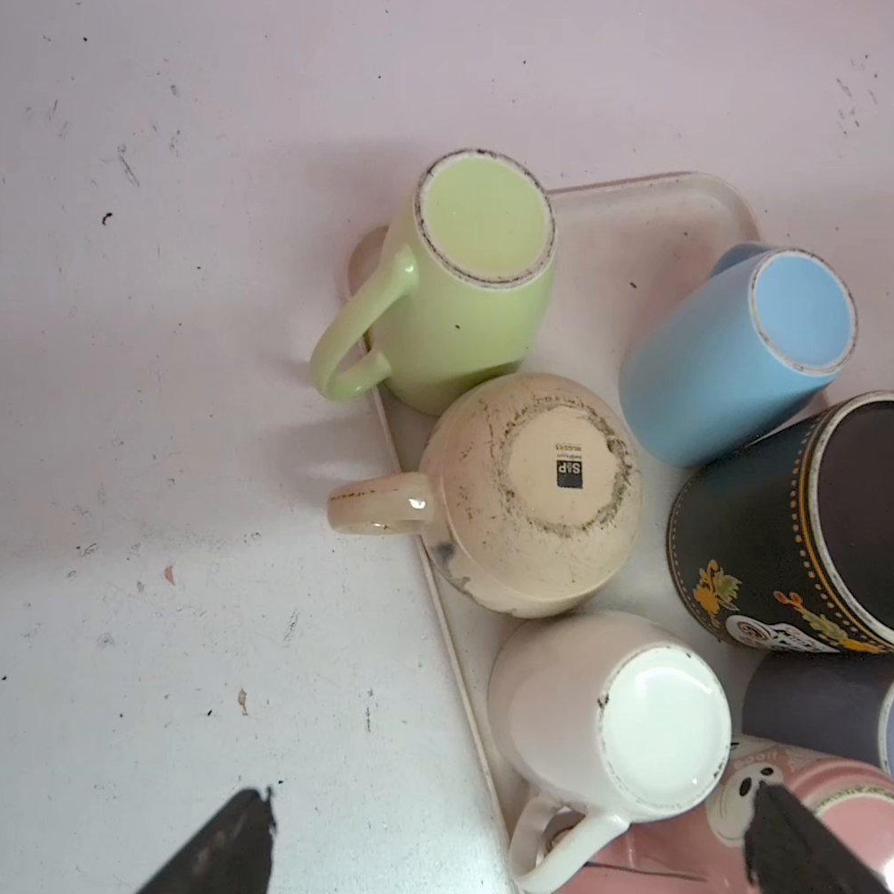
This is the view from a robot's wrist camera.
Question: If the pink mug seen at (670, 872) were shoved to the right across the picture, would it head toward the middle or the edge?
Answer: the edge

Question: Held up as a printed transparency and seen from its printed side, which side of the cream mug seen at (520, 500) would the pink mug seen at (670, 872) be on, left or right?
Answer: right

